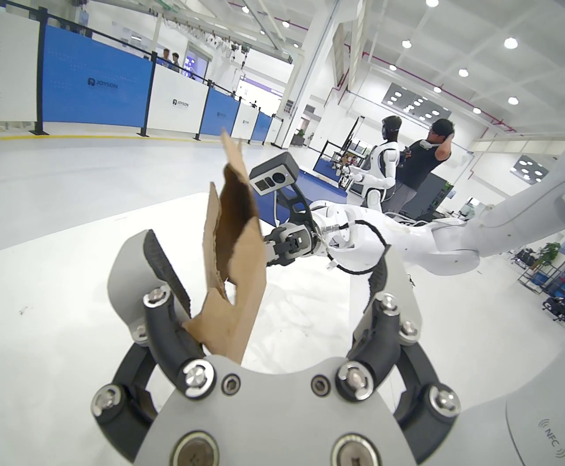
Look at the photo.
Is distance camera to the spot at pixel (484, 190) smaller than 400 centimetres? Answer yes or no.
No.
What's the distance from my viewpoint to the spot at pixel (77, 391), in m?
Close to 0.212 metres.
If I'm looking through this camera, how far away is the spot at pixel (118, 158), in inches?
I'd say 88.5 inches.
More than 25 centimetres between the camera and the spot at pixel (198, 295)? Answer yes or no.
Yes.
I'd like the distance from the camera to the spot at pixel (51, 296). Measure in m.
Looks like 0.281 metres.
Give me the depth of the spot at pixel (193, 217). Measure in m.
Approximately 0.606 metres.
